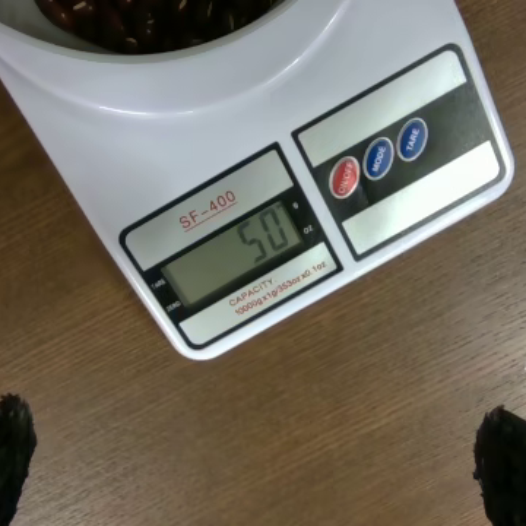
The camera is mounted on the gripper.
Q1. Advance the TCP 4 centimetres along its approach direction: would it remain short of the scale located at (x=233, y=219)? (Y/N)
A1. Y

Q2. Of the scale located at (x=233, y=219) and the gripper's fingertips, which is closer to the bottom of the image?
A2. the gripper's fingertips

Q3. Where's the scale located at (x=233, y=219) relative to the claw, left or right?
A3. left

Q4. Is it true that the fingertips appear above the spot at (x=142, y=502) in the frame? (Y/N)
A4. Y

